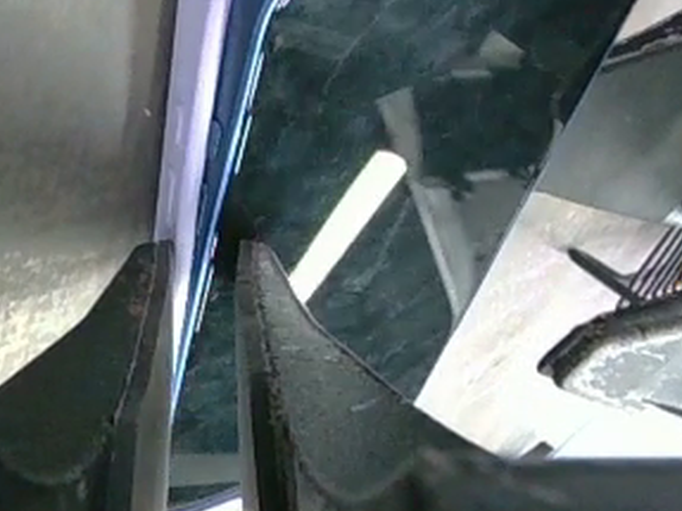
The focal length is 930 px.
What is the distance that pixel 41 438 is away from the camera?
0.246ft

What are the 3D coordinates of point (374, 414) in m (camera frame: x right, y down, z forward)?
(0.003, 0.014, 0.085)

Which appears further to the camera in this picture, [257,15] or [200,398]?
[200,398]

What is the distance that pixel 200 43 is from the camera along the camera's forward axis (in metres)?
0.119

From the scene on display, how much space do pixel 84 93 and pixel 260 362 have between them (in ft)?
0.151

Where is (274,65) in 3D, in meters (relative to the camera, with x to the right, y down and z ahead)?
(-0.009, -0.025, 0.120)

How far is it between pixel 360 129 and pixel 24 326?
6.0 centimetres

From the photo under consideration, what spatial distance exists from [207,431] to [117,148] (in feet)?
0.236

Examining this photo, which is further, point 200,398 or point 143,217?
point 200,398

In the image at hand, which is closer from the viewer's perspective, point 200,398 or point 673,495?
point 673,495

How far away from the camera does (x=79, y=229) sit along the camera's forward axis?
137mm

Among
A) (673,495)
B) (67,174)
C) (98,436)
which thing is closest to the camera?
(673,495)

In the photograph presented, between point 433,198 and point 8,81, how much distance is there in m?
0.079

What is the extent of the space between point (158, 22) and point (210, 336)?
5.9cm

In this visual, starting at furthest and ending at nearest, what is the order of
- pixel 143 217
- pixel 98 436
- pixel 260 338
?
pixel 143 217
pixel 260 338
pixel 98 436

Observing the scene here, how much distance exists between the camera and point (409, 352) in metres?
0.202

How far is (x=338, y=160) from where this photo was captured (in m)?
0.143

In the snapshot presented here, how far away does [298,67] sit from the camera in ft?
0.402

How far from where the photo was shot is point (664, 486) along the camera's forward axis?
1.42 inches

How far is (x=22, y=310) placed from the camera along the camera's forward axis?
0.453 ft

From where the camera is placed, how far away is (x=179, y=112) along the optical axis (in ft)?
0.424

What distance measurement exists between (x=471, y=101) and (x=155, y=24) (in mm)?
53

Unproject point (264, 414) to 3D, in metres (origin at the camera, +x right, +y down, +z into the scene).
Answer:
(-0.008, 0.015, 0.091)
